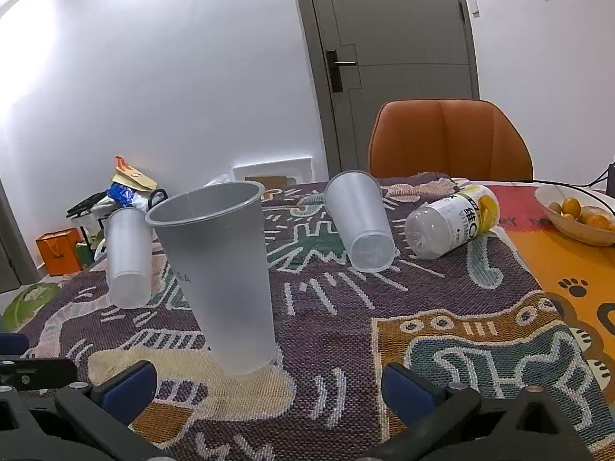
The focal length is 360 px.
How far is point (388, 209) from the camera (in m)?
0.528
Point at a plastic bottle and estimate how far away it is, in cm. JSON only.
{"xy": [436, 228], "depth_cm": 36.3}
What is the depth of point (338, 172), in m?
1.816
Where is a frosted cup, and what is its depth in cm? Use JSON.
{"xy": [209, 230], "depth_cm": 21.2}
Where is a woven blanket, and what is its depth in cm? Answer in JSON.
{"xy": [468, 316], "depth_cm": 29.6}
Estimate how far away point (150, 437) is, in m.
0.249
